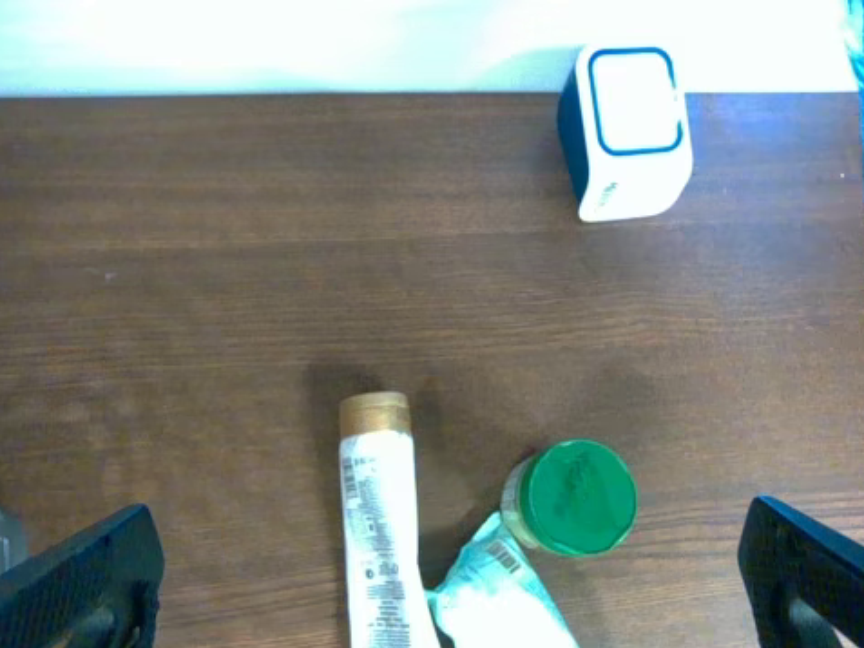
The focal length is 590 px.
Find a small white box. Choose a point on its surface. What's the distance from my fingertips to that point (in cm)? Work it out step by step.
Where the fingertips would meet: at (450, 535), depth: about 9.5 cm
Small white box: at (624, 129), depth: about 45.7 cm
Ahead = object depth - fingertip depth = 45.7 - 9.5 = 36.2 cm
Right of the fingertips: about 13.2 cm
Down from the fingertips: about -18.8 cm
Distance = sqrt(ahead^2 + right^2 + down^2) = sqrt(36.2^2 + 13.2^2 + (-18.8)^2) = 42.9 cm
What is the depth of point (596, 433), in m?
0.44
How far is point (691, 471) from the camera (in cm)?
44.4
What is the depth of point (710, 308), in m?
0.49
